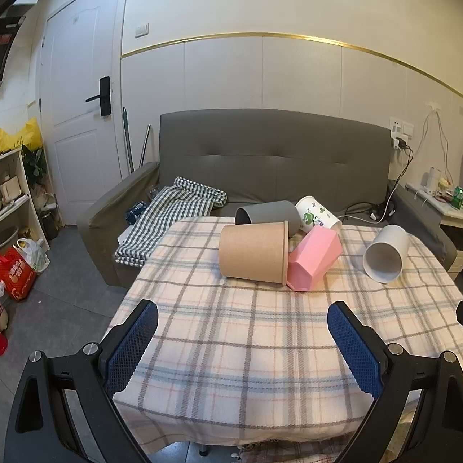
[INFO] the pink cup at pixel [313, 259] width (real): 5.5 centimeters
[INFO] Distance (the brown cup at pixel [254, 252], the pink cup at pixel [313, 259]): 8.1 centimeters
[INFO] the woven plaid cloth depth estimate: 23.7 centimeters
